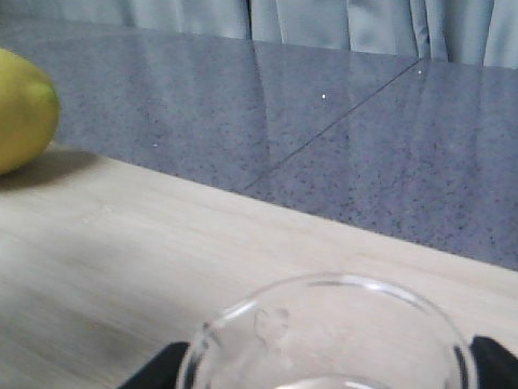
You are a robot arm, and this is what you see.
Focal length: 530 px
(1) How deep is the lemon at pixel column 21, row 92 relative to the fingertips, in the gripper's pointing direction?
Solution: 168 millimetres along the approach axis.
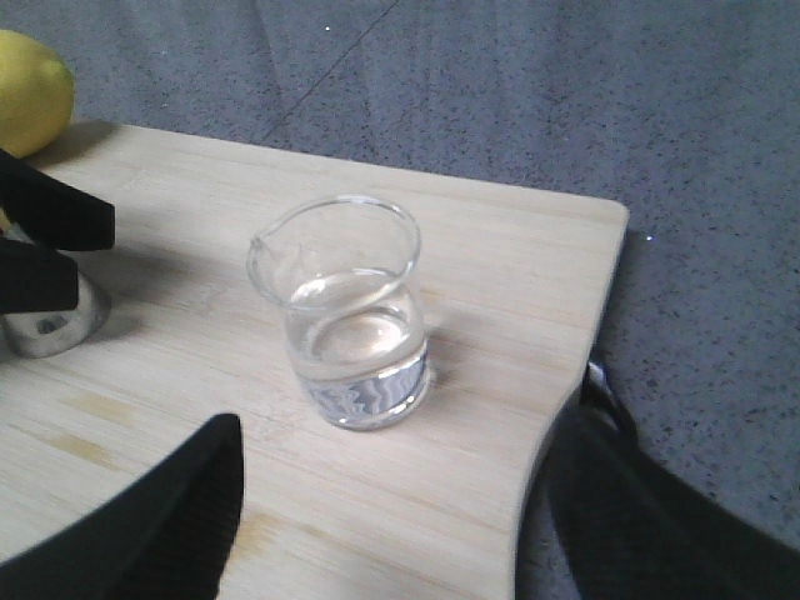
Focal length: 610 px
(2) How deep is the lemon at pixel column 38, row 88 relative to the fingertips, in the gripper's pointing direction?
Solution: 239 millimetres along the approach axis.
